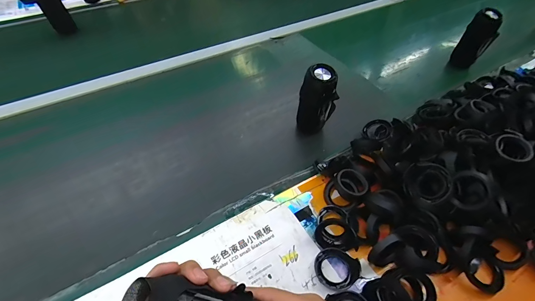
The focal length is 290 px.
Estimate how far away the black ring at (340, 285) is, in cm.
43.2
